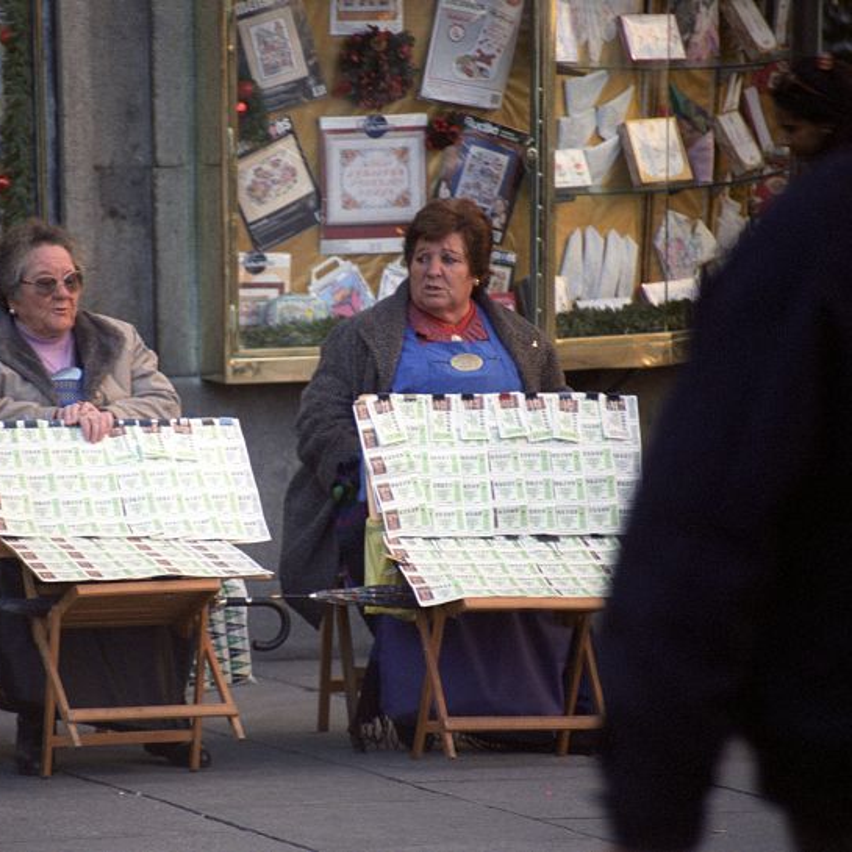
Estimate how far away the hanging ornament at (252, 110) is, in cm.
1640.6
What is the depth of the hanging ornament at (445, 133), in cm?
1693.7
